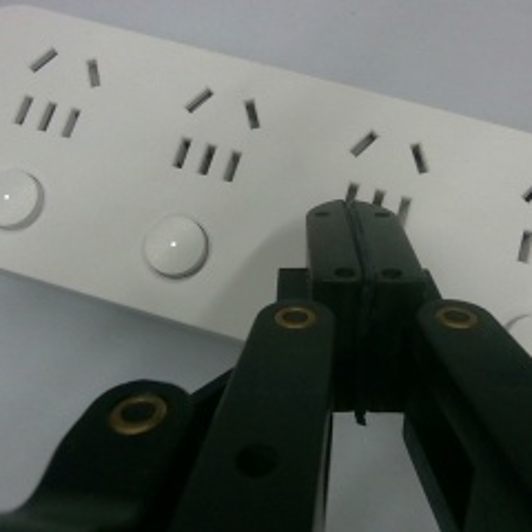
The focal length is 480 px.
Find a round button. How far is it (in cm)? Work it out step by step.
Location: (176, 238)
Opposite edges: (155, 226), (199, 269)
Apparent size = √((199 − 155)² + (269 − 226)²) = 62 px
Physical size ≈ 1.5 cm
Depth = focal length × physical size / apparent size = 480 × 1.5 / 62 = 11.6 cm
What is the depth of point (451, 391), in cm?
6.2
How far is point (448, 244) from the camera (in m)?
0.113
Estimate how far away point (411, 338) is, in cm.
7.7
